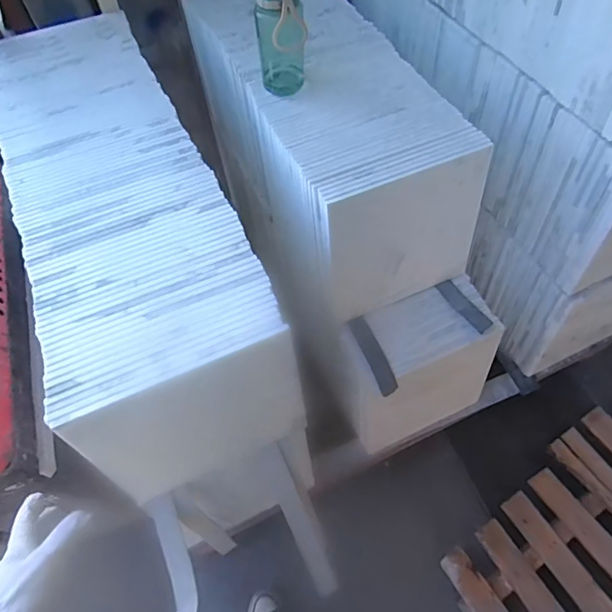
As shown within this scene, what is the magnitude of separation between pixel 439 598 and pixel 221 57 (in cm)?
129.2

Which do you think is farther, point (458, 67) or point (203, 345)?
point (458, 67)

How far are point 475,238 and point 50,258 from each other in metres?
0.93

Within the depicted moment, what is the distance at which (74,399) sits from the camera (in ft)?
1.83

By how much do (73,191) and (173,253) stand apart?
220 millimetres

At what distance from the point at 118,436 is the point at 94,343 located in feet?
0.79

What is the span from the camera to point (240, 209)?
1386mm

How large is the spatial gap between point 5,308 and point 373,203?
64.4cm

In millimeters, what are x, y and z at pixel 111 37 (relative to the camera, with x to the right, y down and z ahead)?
(-402, -555, 929)

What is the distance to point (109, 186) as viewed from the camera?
2.380 ft

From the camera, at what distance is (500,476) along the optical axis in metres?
1.16

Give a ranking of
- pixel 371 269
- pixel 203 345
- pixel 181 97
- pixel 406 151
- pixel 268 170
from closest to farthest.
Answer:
1. pixel 203 345
2. pixel 406 151
3. pixel 371 269
4. pixel 268 170
5. pixel 181 97

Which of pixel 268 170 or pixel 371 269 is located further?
pixel 268 170

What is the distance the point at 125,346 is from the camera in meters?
0.59

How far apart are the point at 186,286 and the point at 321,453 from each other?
0.59 meters

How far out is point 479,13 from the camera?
0.85 m

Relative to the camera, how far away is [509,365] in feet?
3.95

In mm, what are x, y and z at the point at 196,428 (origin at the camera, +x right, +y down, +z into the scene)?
(-186, 208, 789)

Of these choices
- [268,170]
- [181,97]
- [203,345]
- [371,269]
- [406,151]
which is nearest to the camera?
[203,345]

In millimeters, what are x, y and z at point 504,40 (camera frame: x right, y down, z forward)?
(352, -472, 831)

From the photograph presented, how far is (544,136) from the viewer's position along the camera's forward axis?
84.5 cm

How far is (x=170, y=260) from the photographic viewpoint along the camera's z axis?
0.65 meters

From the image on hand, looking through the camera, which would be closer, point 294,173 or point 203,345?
point 203,345
